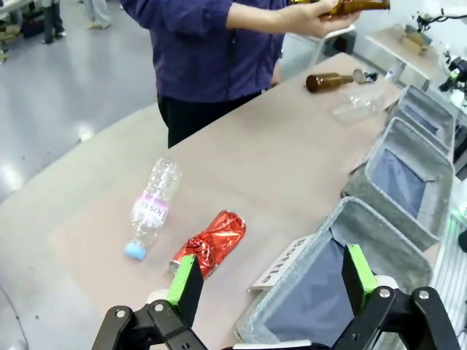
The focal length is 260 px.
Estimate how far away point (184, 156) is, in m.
0.520
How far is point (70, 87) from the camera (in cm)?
201.6
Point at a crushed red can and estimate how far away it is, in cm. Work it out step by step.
Position in the image: (214, 242)
Edges: (196, 234), (223, 259)
Apparent size = sqrt((223 - 196)^2 + (259 - 234)^2) = 37 px
Real size: about 5.6 cm
Depth = focal length * real size / apparent size = 260 * 5.6 / 37 = 39.4 cm
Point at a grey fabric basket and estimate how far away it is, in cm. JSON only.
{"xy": [417, 109], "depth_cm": 79.6}
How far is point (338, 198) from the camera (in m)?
0.517
